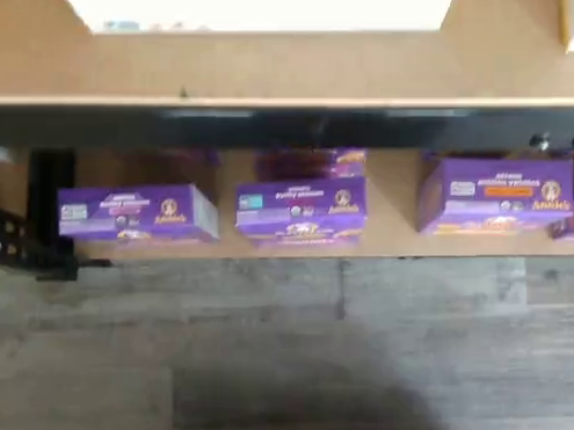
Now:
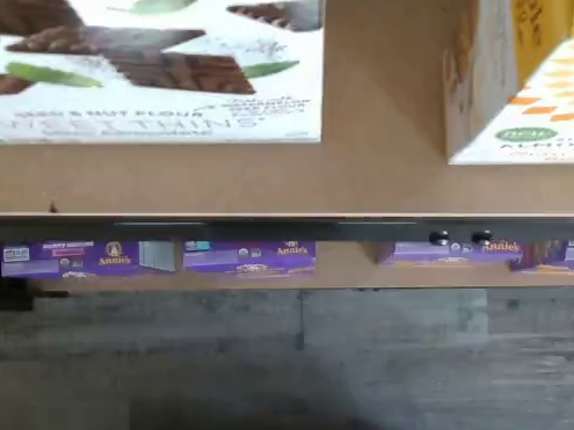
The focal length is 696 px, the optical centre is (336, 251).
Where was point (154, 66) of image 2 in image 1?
out of view
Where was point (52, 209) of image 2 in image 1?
[183, 93]
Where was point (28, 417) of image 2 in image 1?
[72, 385]
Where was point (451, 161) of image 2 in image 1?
[571, 47]
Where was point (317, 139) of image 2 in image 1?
[437, 29]
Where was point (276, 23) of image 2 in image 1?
out of view
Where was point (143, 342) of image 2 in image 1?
[185, 311]
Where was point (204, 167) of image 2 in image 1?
[327, 56]
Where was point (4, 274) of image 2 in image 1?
[61, 231]
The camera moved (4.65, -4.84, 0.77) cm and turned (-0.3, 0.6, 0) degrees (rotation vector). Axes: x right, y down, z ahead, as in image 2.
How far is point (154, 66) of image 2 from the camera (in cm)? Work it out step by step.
Same point in image 1: out of view, so can't triangulate
Depth by eye ~ 18.8 cm
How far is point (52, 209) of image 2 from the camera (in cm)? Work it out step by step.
Same point in image 1: (183, 93)
Lens distortion: small
Corrected for the turn = (183, 93) rotated by (0.3, -0.6, 0) degrees = (175, 89)
Disparity in x = 175 - 52 = 123 px
Pixels from centre = 175 - 336 = -161 px
Depth = (focal length * move right - pixels from centre * move ahead) / disparity = (696 * 4.65 - (-161) * 0.77) / 123 = (3236.4 - (-123.97)) / 123 = 3360.37 / 123 = 27.3 cm
